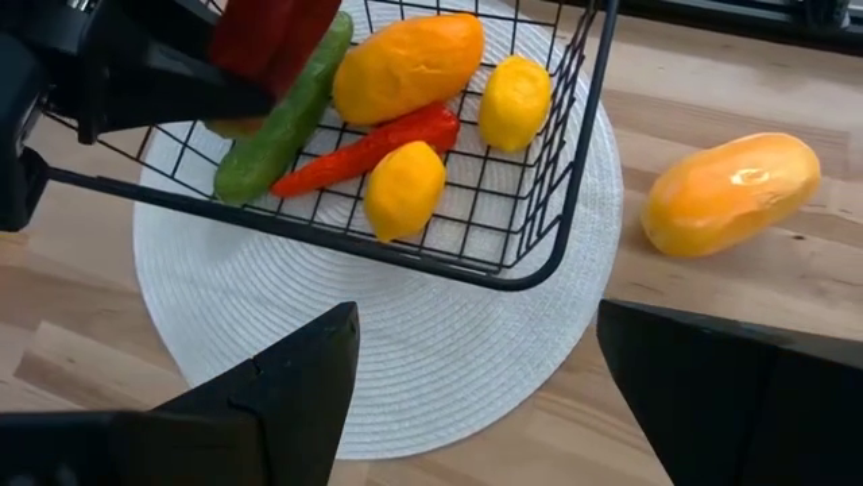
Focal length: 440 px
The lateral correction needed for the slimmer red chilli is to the left.
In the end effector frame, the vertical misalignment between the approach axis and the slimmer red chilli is 0.9 cm up.
